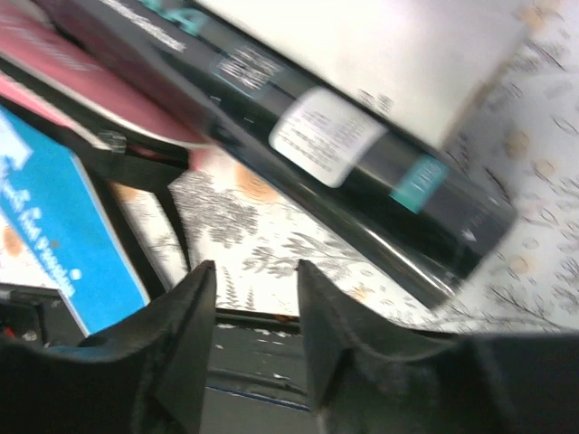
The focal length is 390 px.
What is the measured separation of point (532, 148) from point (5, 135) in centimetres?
45.5

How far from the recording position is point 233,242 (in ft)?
1.02

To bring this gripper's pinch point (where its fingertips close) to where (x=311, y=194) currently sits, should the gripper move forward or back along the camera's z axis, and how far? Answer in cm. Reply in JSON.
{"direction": "forward", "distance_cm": 6.0}

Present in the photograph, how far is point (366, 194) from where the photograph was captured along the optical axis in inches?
7.65

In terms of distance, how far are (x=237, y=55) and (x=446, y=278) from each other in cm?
16.2

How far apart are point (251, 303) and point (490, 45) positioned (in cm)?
23.2

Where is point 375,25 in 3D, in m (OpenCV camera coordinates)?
(0.039, -0.088, 0.183)

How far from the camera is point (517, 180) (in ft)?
0.74

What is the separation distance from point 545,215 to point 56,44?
1.020ft

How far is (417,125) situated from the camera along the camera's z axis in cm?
19.0

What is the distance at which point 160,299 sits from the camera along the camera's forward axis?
0.330ft

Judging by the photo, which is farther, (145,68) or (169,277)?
(169,277)

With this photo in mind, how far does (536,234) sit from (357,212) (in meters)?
0.11

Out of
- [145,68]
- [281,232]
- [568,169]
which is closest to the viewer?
[568,169]

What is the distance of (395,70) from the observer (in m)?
0.19

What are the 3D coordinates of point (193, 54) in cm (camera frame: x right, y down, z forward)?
(-5.7, -9.6, 22.8)

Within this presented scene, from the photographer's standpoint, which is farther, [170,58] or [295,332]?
[295,332]

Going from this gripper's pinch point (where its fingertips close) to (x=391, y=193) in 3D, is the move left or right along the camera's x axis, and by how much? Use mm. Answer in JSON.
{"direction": "right", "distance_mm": 61}

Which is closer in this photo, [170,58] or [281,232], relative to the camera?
[170,58]

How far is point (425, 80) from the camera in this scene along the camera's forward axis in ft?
0.60

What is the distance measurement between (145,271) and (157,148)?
148 mm

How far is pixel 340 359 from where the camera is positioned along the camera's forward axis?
2.82 inches

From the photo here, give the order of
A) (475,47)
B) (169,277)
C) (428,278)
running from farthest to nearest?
(169,277), (428,278), (475,47)

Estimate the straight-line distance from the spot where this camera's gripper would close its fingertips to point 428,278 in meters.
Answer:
0.09

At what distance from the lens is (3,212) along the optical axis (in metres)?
0.40

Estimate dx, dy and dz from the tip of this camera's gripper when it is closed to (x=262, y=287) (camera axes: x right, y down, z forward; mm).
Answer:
(-8, 35, 157)

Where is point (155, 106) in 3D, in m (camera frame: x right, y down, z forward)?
(-0.085, -0.070, 0.241)
